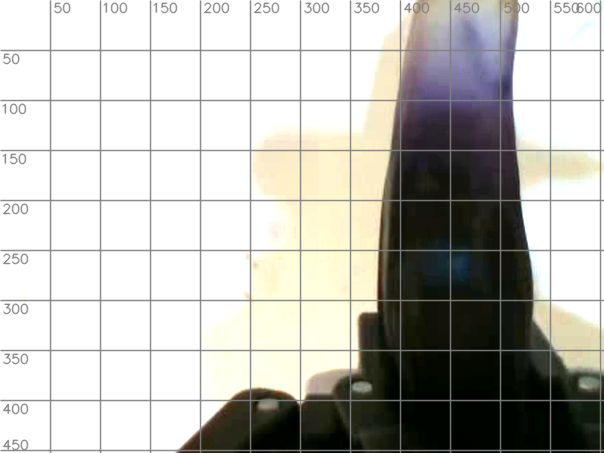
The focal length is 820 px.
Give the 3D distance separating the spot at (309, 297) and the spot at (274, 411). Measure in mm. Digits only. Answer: 160
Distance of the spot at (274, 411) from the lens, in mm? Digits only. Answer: 133
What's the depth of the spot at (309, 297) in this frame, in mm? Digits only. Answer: 293
